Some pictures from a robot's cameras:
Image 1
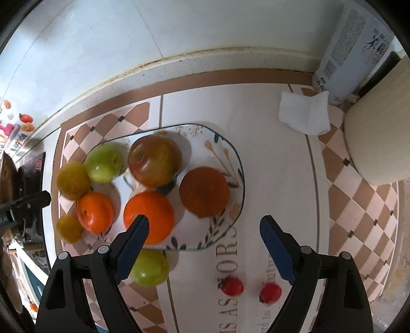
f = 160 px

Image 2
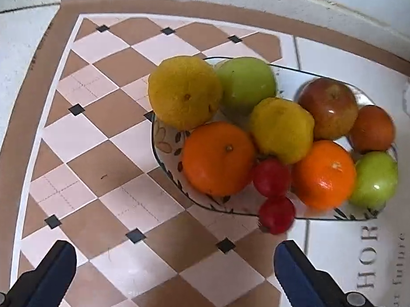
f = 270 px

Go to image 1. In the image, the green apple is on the left.
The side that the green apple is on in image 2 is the right.
